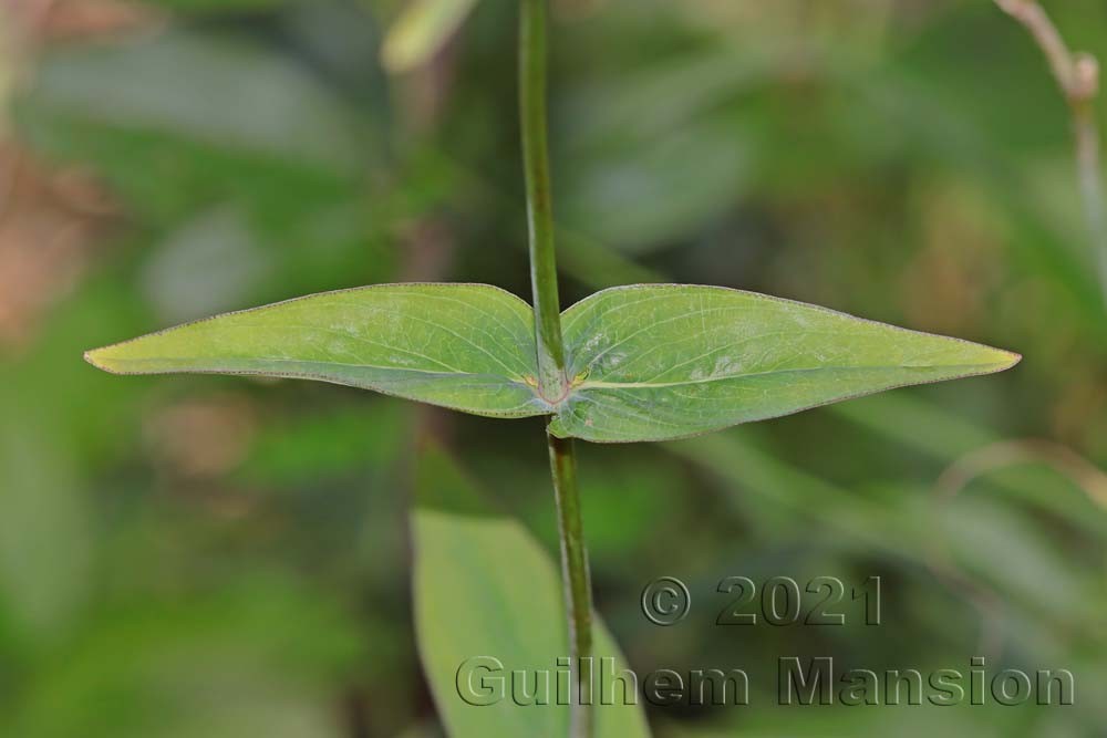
How long is the perfoliate leaf pair at its longest point? Report lengths in millimetres. Roughly is fine. Answer: 120 mm.
What's the actual width across the green leaf @ (733,361)? Report lengths in millimetres. Roughly is fine. Answer: 18 mm.
From this vantage point, how far off is the perfoliate leaf pair? Report lengths in millimetres. Roughly is fine. Answer: 218 mm.
Let me know the depth of the green leaf @ (733,361). Report lengths in millimetres. Roughly is fine. Answer: 211 mm.
Measure the green leaf @ (733,361) for me, longest side. Report lengths in millimetres. Roughly is fine. Answer: 59 mm.
